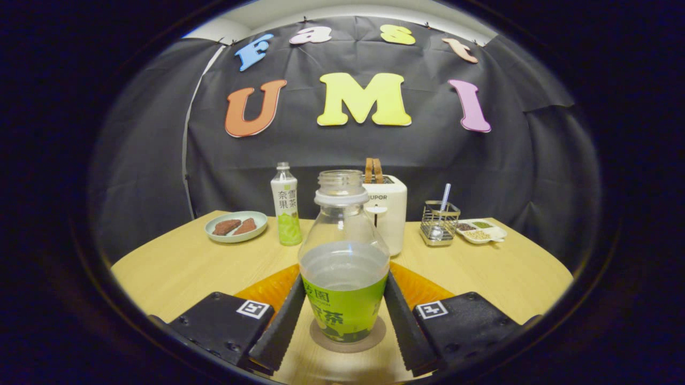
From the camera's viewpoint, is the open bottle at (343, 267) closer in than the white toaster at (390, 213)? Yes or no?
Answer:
yes
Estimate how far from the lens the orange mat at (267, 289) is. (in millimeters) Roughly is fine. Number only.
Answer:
90
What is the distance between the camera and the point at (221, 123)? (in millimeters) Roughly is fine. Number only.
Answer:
563
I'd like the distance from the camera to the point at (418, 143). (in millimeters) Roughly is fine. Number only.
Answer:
542
